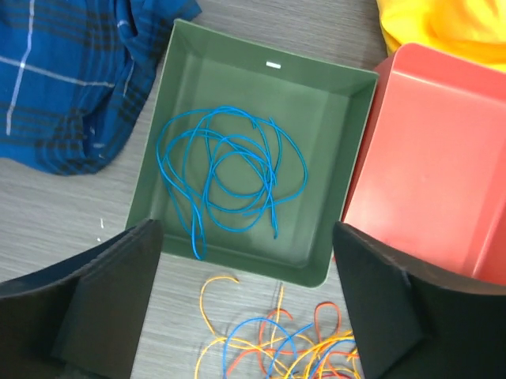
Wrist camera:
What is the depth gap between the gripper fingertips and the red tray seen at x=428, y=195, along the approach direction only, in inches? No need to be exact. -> 5 in
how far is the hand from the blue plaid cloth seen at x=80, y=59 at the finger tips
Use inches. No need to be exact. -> 11 in
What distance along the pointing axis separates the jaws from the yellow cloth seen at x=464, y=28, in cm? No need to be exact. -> 19 cm
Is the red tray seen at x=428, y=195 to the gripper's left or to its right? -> Right
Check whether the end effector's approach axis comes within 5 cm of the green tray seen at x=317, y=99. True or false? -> False
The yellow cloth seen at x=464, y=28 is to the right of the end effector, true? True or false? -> True
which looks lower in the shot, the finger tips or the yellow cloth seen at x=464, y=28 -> The finger tips
